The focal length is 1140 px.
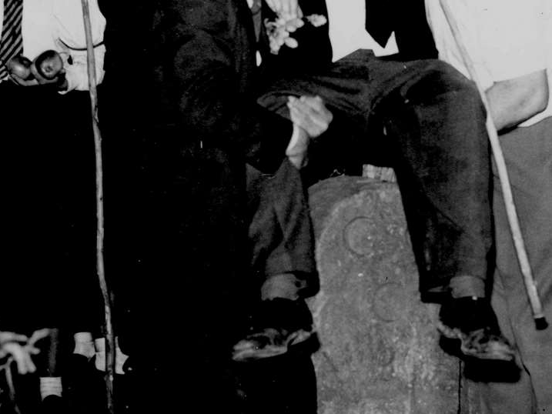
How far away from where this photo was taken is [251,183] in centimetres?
402

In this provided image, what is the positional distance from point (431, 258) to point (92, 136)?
7.27ft

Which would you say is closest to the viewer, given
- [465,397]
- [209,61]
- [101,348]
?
[209,61]

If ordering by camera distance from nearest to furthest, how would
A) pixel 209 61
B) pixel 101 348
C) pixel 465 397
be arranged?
1. pixel 209 61
2. pixel 465 397
3. pixel 101 348

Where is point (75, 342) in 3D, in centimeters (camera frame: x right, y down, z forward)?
(-105, 72, 618)

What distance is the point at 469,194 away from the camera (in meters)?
4.00

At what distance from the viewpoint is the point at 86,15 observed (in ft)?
15.8

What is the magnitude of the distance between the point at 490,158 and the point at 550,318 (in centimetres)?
69

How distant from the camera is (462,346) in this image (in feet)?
12.9

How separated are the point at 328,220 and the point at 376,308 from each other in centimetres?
41

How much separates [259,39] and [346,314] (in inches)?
45.0

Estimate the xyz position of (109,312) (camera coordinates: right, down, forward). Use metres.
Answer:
(-0.70, 0.44, 4.90)

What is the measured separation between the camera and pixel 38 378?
5.92 meters

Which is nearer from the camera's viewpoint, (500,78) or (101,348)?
(500,78)

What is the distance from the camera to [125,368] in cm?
624

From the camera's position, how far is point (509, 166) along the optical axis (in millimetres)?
4347

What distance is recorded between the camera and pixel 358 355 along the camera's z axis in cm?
457

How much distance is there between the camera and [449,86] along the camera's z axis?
4033 mm

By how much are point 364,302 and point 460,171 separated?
2.61 feet

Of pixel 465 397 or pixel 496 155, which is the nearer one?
pixel 496 155

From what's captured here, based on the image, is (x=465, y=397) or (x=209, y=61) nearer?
(x=209, y=61)

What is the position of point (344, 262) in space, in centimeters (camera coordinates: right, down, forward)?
(27, 22, 451)

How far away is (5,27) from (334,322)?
2138 millimetres
